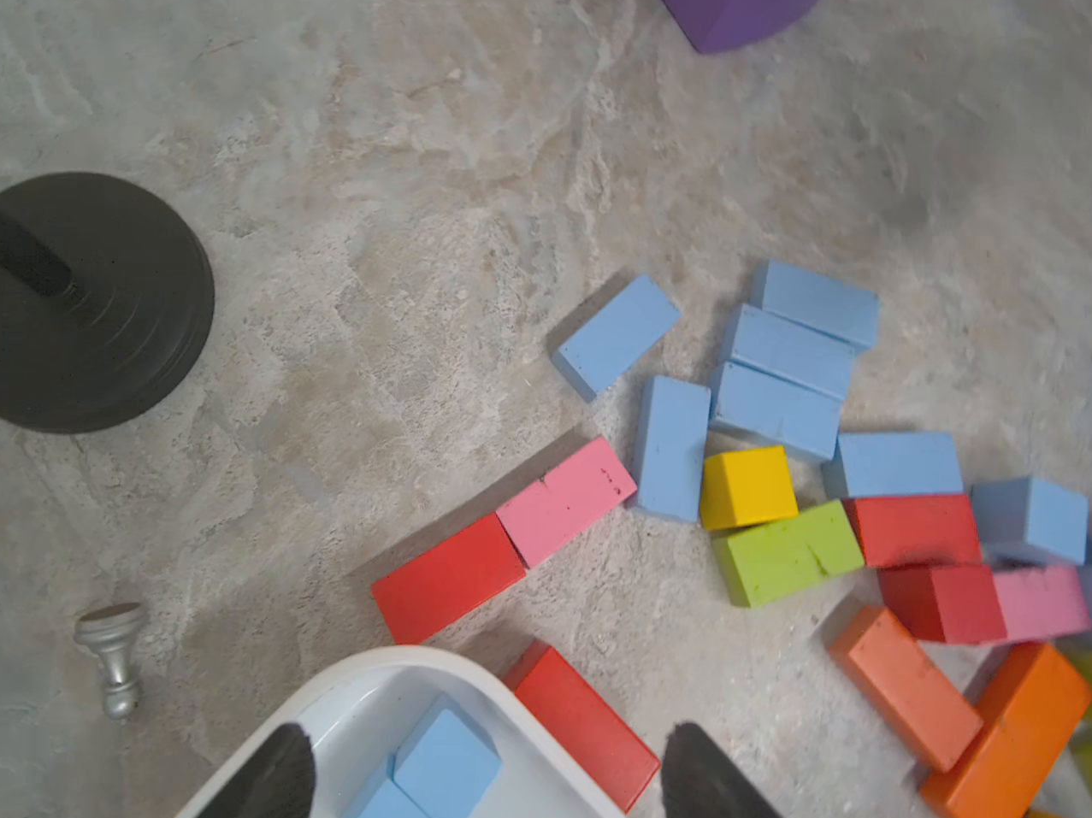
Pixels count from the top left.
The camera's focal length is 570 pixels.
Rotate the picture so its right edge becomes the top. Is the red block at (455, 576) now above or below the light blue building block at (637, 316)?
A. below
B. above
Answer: A
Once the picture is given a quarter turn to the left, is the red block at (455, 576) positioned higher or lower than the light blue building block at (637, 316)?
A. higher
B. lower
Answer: B
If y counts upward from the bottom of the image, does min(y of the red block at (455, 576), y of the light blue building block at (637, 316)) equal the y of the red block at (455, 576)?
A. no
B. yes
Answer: B
